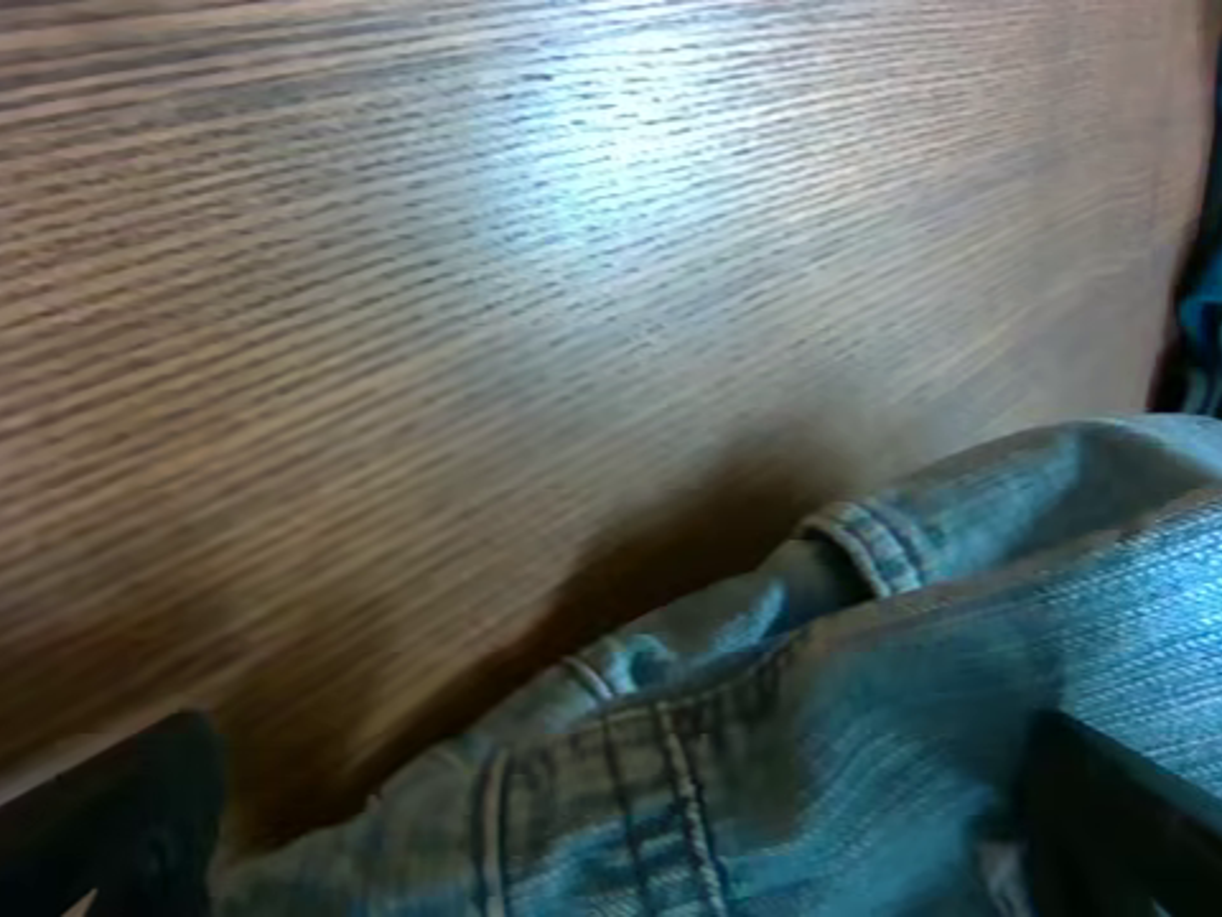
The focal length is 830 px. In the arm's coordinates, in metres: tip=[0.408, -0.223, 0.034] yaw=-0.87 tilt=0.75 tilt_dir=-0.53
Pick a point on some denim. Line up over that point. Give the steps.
Denim: pixel (1144, 576)
Going straight down, the gripper lands at: (419, 621)
Error right in the picture ≈ 0.046 m
Error up in the picture ≈ 0.021 m
Picture right, in the arm's axes = (cos(yaw), sin(yaw)) = (cos(-0.87), sin(-0.87)) = (0.645, -0.764)
Picture up, in the arm's axes = (-sin(yaw), cos(yaw)) = (0.764, 0.645)
Move = error right × picture right + error up × picture up = 0.046 × (0.645, -0.764) + 0.021 × (0.764, 0.645) = (0.046, -0.022) m
Target = tip + move = (0.408, -0.223) + (0.046, -0.022) = (0.454, -0.245) m
Distance to move = √(0.046² + (-0.022)²) = 0.051 m
Lined up already (within 0.02 m)? 0.051 ≥ 0.02, so no
